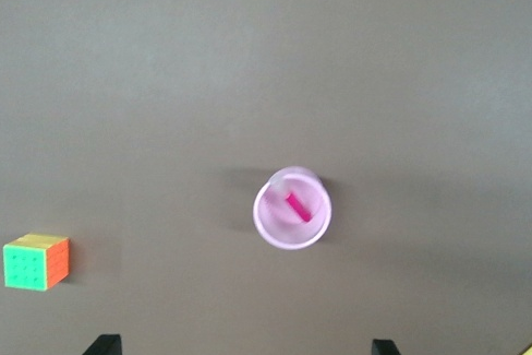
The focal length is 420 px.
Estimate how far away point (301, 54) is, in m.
0.550
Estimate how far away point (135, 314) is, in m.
0.642
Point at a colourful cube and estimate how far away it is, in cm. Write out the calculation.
Pixel: (36, 261)
Edges: (36, 234), (36, 290)
Size in the image = 290 − 234 = 56 px
Actual size ≈ 8.3 cm
Depth = focal length × actual size ÷ size in the image = 420 × 8.3 ÷ 56 = 62.3 cm
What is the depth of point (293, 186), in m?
0.575
